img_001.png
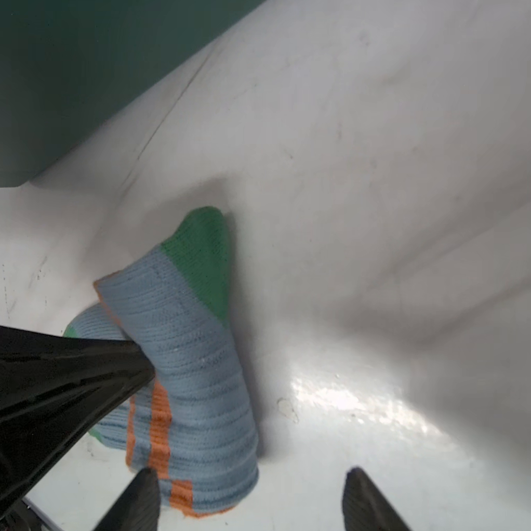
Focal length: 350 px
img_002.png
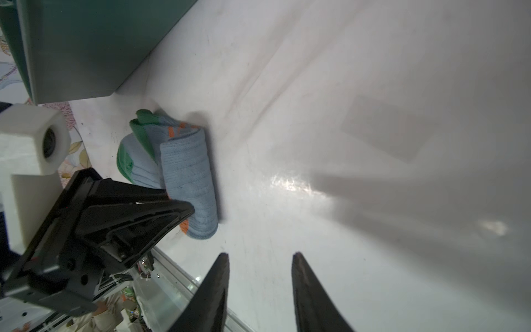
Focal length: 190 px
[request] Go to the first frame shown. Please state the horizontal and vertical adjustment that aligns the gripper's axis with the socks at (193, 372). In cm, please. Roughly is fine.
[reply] left by 2 centimeters, up by 0 centimeters
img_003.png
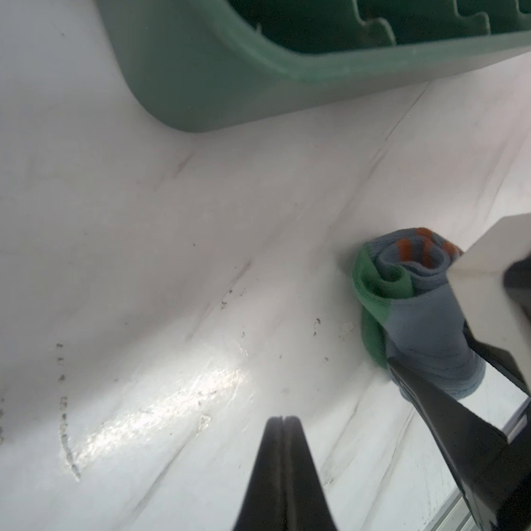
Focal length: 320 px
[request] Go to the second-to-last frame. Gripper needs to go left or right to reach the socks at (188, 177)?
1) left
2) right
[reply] 1) left
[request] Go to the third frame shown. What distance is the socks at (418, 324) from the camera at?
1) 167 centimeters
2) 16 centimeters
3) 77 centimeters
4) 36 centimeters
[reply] 2) 16 centimeters
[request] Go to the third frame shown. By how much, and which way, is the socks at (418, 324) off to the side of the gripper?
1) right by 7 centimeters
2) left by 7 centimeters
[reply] 1) right by 7 centimeters
